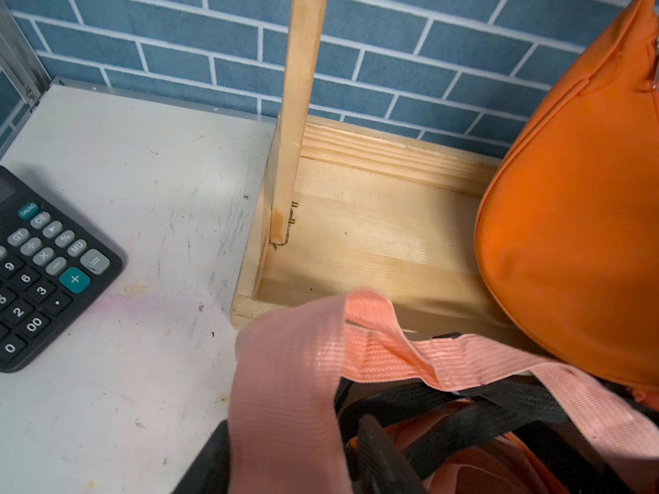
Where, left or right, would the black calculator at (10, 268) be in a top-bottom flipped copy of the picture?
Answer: Left.
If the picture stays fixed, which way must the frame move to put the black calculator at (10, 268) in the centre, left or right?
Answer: Left.
